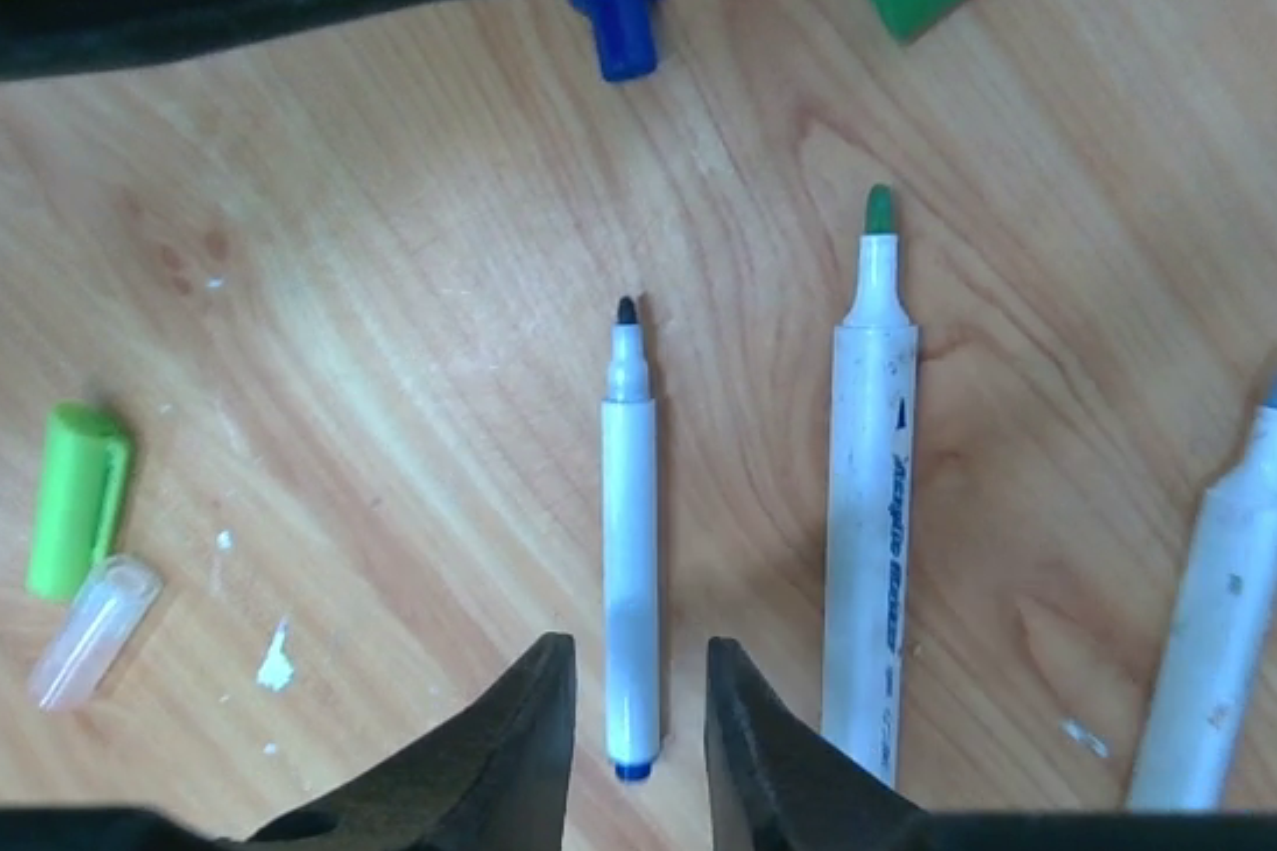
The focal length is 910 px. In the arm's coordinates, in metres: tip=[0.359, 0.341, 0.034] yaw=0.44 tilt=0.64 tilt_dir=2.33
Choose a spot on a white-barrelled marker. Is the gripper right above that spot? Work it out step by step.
White-barrelled marker: pixel (630, 476)
Spot straight below the gripper: (662, 628)
Gap right in the image ≈ -0.006 m
Gap up in the image ≈ 0.028 m
Image right, in the arm's axes = (cos(yaw), sin(yaw)) = (cos(0.44), sin(0.44)) = (0.905, 0.426)
Image up, in the arm's axes = (-sin(yaw), cos(yaw)) = (-0.426, 0.905)
Move = gap right × image right + gap up × image up = -0.006 × (0.905, 0.426) + 0.028 × (-0.426, 0.905) = (-0.017, 0.023) m
Target = tip + move = (0.359, 0.341) + (-0.017, 0.023) = (0.342, 0.364) m
Distance to move = √((-0.017)² + 0.023²) = 0.029 m
Lined up (within 0.02 m)? 0.029 ≥ 0.02, so no
